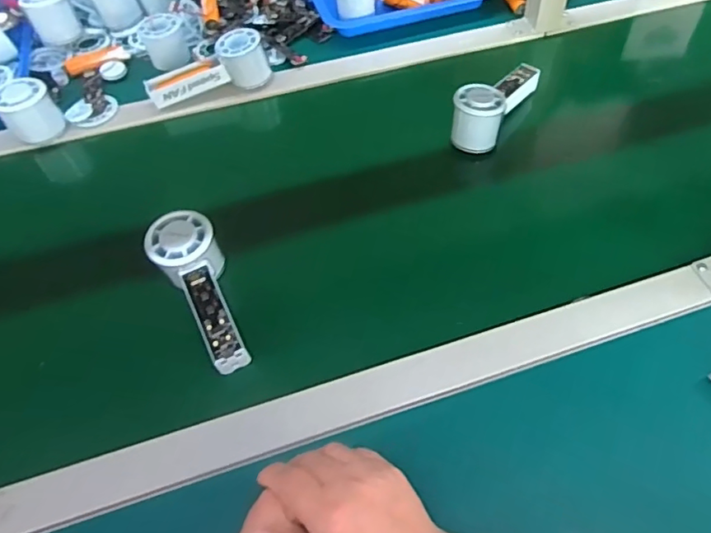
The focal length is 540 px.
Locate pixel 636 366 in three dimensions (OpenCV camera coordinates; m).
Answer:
(0.241, 0.085, 0.444)

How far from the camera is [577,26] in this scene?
28.77 inches

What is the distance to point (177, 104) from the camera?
693 mm

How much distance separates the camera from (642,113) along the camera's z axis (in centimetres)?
93.2

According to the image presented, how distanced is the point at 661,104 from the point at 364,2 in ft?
1.885

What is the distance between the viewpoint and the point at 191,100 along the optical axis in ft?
2.292

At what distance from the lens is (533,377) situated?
0.453 metres

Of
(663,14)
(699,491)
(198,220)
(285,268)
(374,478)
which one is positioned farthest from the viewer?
(663,14)

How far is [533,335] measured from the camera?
1.545 ft

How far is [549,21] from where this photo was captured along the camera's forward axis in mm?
709

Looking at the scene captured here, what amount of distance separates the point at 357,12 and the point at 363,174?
0.269m

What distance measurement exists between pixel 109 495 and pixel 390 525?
0.239 metres

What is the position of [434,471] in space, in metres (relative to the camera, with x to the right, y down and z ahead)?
(0.064, 0.162, 0.434)

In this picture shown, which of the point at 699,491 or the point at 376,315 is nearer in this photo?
the point at 699,491

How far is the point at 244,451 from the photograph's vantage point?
0.449 meters

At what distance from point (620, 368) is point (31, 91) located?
27.19 inches

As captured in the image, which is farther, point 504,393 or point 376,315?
point 376,315

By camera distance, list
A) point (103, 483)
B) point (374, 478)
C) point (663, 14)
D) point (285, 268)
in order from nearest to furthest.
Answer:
point (374, 478), point (103, 483), point (285, 268), point (663, 14)

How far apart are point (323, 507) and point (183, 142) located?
0.558 meters

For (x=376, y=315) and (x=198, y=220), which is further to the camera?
(x=376, y=315)

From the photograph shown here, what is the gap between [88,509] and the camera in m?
0.445

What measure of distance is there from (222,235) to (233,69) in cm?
22.7

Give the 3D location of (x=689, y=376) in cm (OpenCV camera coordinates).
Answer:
(28.2, 9.2, 43.3)
